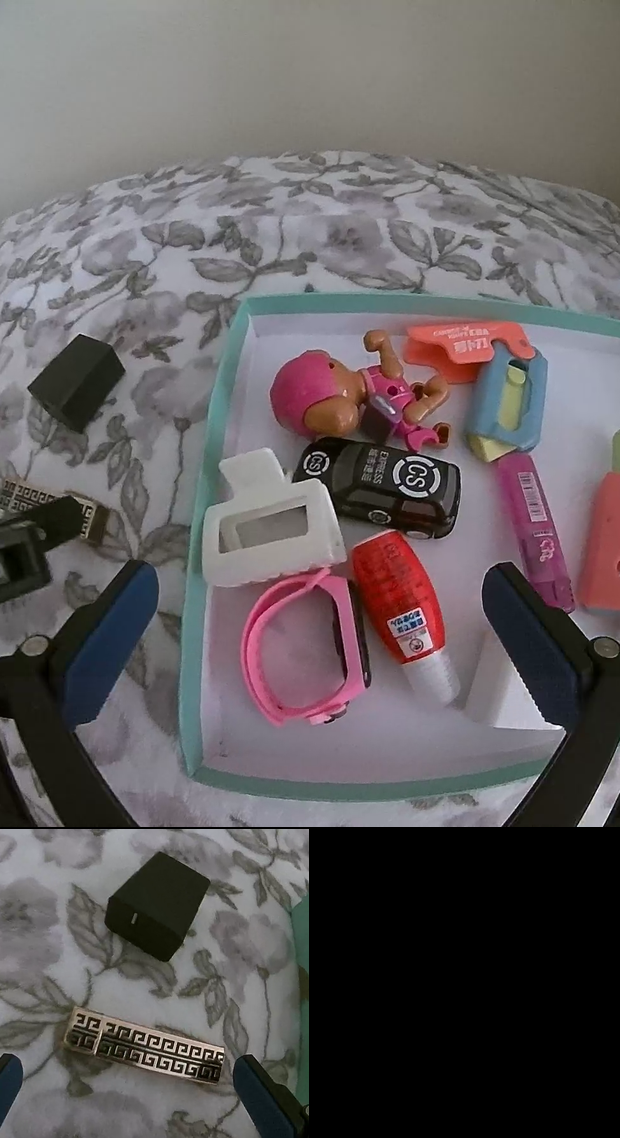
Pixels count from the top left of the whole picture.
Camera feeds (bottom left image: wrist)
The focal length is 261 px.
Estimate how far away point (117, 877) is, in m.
0.160
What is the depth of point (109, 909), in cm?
13.2
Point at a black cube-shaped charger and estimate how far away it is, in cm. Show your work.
Position in the image: (158, 906)
Endpoints: (123, 884), (191, 924)
Span in the image = sqrt((191 - 123)^2 + (924 - 884)^2) = 79 px
Real span: about 4.0 cm
Distance = focal length * real span / span in the image = 261 * 4.0 / 79 = 13.2 cm
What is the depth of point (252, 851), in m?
0.185
